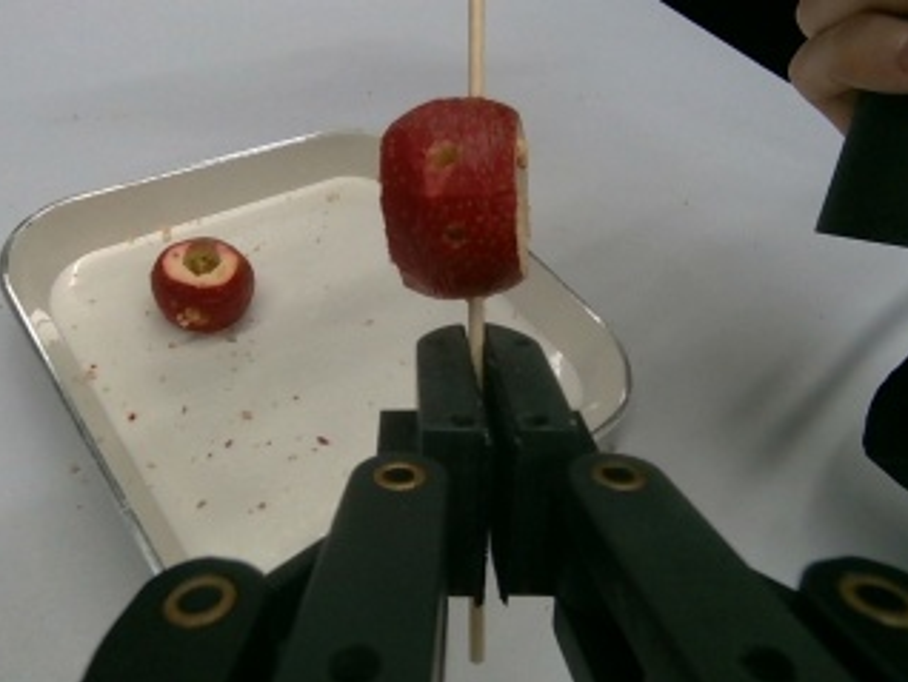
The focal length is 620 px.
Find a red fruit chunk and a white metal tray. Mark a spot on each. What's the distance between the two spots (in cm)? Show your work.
Red fruit chunk: at (204, 281), depth ≈ 17.8 cm
White metal tray: at (229, 420), depth ≈ 17.3 cm
Gap across the image ≈ 4.1 cm
Depth gap = 17.8 - 17.3 = 0.5 cm
Straight-line distance = √(gap across the image² + depth gap²) = √(4.1² + 0.5²) = 4.1 cm
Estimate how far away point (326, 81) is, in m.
0.296
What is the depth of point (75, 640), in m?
0.135
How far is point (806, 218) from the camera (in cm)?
31.1
